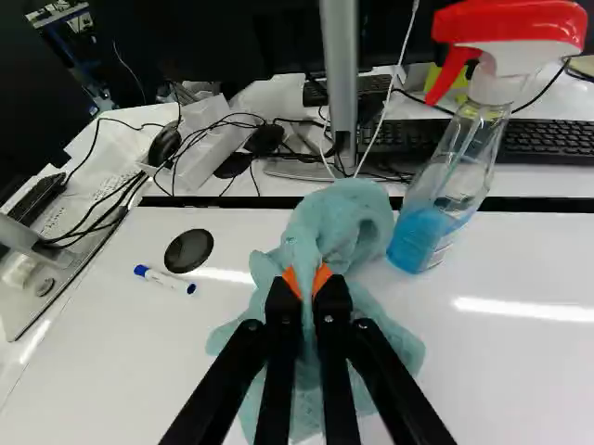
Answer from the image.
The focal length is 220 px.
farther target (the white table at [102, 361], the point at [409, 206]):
white table at [102, 361]
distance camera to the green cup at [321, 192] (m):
not visible
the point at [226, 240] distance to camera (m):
0.38
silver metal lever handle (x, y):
not in this picture
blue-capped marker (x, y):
[166, 280]
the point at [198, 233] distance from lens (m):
0.39
